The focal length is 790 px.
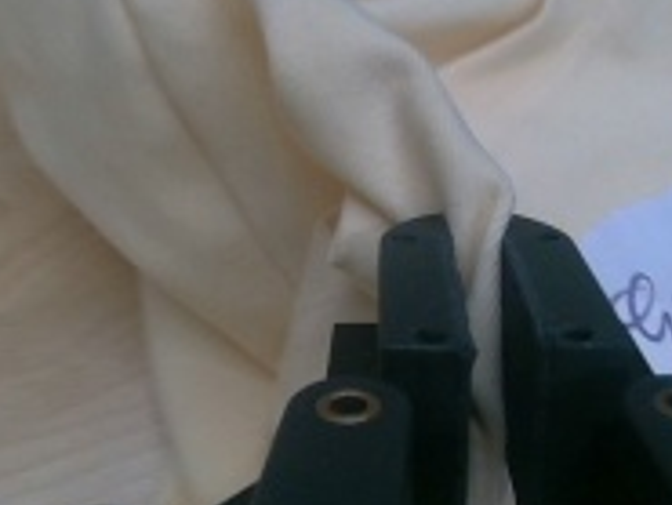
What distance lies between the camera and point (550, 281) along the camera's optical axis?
3.47 inches

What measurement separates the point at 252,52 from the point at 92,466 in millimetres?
85

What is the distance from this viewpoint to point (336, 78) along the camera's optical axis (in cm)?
12.2

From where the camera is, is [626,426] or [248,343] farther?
[248,343]

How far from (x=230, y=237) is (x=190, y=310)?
2.0 cm

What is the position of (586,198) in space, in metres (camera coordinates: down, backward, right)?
(-0.014, -0.195, 0.063)

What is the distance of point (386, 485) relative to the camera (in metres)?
0.063

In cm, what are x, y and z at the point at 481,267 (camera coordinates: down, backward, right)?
(0.2, -10.2, 1.9)

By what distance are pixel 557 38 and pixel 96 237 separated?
0.132 metres

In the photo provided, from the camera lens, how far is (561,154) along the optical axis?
200 mm

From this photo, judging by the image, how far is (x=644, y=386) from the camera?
0.243ft

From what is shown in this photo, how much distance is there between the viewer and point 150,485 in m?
0.156

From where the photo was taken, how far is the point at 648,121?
21.0cm

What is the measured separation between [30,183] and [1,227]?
13 mm

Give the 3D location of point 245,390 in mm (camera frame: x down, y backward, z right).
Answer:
(29, -166, -19)

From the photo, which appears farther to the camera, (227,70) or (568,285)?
(227,70)

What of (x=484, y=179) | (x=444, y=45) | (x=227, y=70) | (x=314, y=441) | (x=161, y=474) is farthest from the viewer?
(x=444, y=45)

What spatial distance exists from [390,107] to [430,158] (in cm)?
1.1

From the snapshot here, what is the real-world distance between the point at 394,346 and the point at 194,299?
9.6 cm

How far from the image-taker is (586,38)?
8.49 inches

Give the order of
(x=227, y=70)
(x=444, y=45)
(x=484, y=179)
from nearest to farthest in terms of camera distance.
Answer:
(x=484, y=179)
(x=227, y=70)
(x=444, y=45)

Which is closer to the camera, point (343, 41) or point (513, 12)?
point (343, 41)

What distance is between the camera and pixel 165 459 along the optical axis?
15.8 cm
